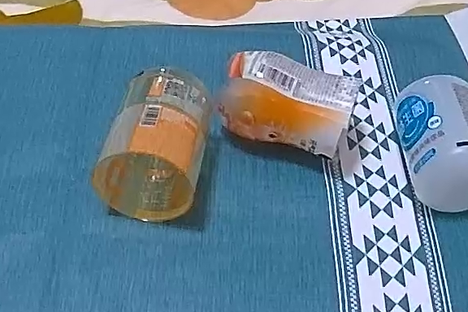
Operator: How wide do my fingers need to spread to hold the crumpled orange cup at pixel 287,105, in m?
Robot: Best guess: 0.054 m.
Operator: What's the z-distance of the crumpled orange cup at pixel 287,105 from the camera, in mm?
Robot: The crumpled orange cup at pixel 287,105 sits about 368 mm away.
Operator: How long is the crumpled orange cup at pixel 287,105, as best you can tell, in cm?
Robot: It measures roughly 8.1 cm.
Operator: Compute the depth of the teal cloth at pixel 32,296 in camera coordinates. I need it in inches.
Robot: Looks like 13.6 in.
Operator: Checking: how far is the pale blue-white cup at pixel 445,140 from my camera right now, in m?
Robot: Around 0.342 m.
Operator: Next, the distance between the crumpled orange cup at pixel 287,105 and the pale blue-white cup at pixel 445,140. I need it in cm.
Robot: Looks like 10.1 cm.
